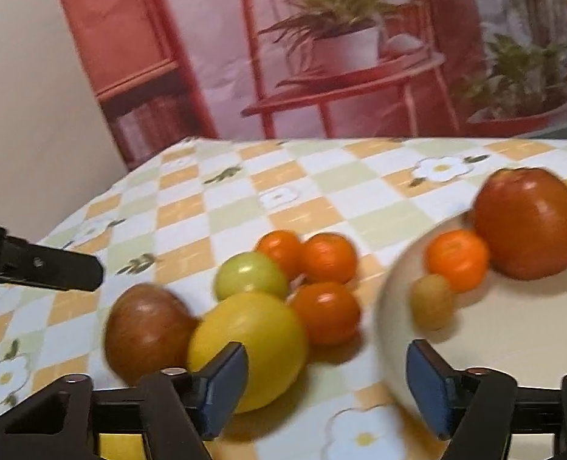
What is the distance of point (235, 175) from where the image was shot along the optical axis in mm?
519

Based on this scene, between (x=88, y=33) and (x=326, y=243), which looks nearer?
(x=326, y=243)

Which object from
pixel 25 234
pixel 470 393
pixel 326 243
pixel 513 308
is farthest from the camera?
pixel 25 234

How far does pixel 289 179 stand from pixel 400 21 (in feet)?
2.032

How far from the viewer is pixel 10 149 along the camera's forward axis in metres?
1.148

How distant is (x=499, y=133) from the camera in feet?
3.374

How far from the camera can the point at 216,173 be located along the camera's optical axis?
54.3 centimetres

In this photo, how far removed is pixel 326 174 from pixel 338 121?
551mm

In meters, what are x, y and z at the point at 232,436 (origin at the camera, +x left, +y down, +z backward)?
(0.028, 0.105, -0.214)

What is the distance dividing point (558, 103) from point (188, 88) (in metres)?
0.925

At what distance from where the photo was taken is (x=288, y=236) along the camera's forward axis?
12.06 inches

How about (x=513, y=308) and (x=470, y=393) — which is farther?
(x=513, y=308)

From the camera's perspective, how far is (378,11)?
33.87 inches

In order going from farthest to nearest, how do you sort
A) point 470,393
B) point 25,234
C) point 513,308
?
point 25,234 > point 513,308 > point 470,393

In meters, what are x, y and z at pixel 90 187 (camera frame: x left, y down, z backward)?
(0.566, -0.127, -1.242)

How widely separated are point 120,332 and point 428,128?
0.928 metres

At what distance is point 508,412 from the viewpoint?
0.071 meters

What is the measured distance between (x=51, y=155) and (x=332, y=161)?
1.027 meters

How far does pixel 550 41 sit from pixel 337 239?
1018 millimetres

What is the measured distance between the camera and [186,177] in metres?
0.567

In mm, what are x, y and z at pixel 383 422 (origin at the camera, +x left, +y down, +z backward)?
(-45, 90, -195)

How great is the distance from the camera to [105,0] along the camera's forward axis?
2.508 feet

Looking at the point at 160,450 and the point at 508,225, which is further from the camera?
the point at 508,225
